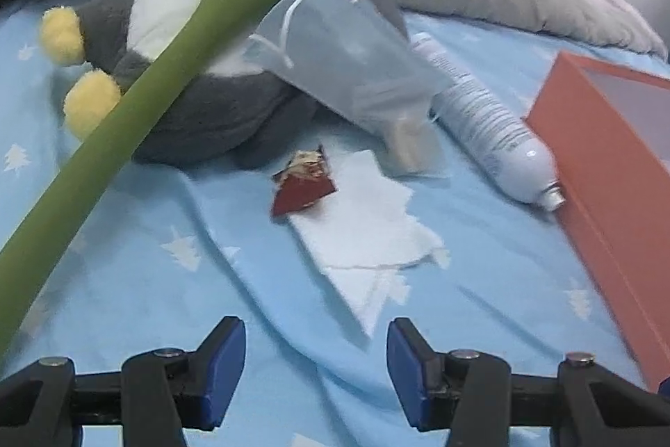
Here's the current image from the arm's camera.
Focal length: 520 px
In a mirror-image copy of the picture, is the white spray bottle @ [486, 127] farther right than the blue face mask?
no
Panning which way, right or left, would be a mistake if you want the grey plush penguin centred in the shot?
right
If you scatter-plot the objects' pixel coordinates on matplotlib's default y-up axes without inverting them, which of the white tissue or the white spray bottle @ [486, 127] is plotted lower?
the white spray bottle
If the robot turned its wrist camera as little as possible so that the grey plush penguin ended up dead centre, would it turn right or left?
left
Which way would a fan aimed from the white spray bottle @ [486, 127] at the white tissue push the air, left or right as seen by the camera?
left
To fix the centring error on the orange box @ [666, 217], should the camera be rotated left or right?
right
